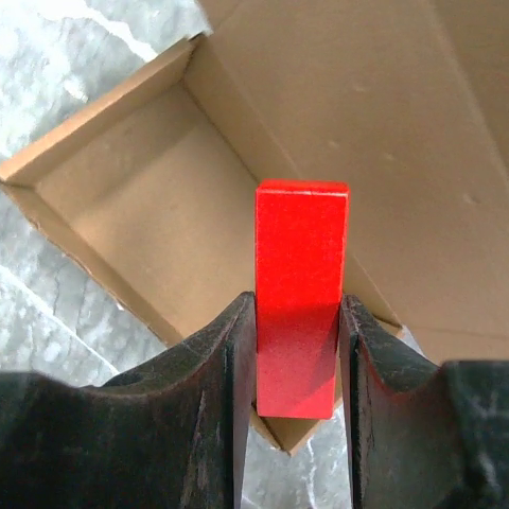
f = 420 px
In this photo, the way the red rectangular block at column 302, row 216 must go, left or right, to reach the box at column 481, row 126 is right.
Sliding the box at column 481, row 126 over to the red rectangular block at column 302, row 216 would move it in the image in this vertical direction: down.
